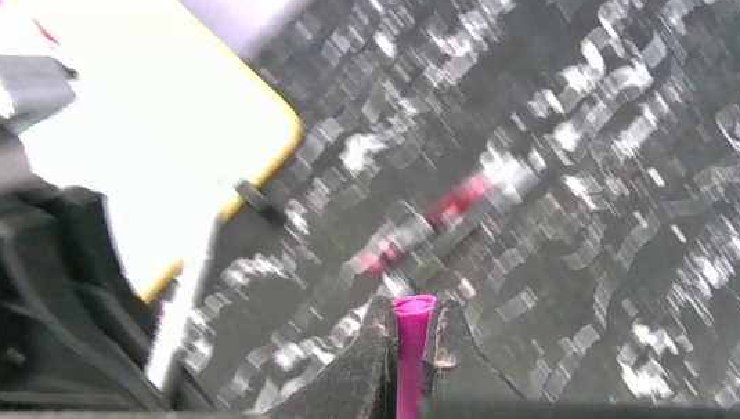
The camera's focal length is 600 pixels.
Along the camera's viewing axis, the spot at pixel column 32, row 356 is 10.3 in out.
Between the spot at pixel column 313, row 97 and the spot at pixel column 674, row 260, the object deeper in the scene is the spot at pixel column 313, row 97.
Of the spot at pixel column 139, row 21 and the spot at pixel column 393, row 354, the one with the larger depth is the spot at pixel column 139, row 21.
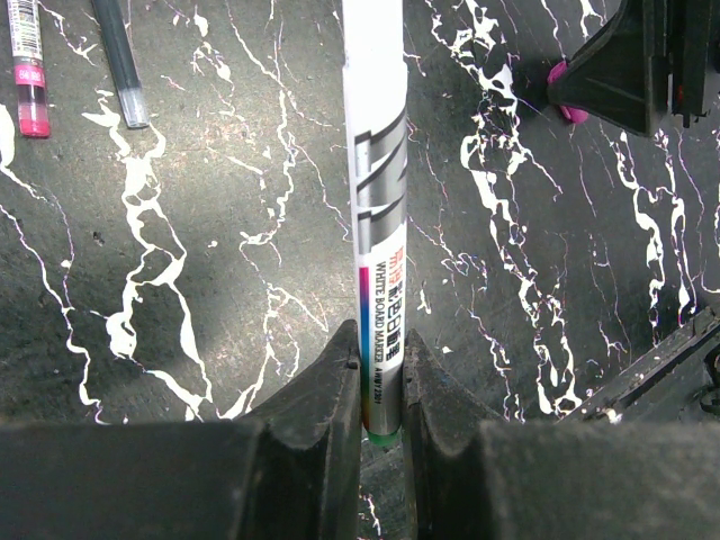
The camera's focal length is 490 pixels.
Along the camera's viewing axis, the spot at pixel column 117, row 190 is 8.6 in out.
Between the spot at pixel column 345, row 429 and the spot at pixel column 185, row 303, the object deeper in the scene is the spot at pixel column 185, row 303.
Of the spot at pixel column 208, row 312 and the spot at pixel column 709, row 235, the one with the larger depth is the spot at pixel column 709, row 235.
